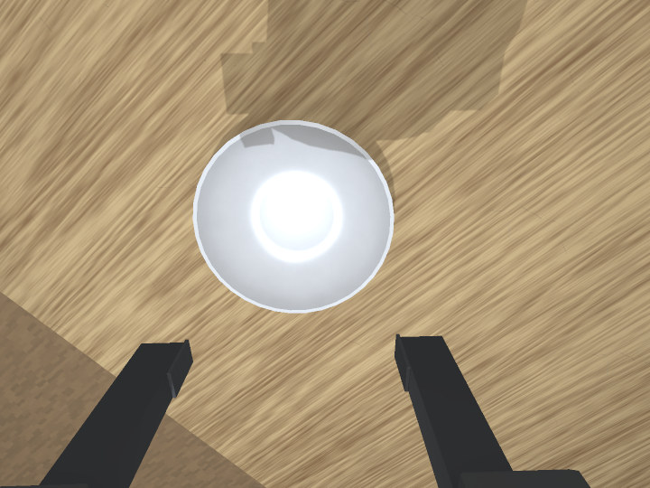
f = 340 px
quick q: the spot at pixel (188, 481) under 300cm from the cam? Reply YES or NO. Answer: YES.
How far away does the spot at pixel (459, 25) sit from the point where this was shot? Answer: 25.4cm.
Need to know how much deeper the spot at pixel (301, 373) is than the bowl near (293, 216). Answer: 6.3cm.
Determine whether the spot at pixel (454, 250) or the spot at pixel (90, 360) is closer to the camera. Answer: The spot at pixel (454, 250).
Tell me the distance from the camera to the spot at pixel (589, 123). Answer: 27.9cm.
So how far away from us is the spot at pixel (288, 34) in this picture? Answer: 25.4cm.
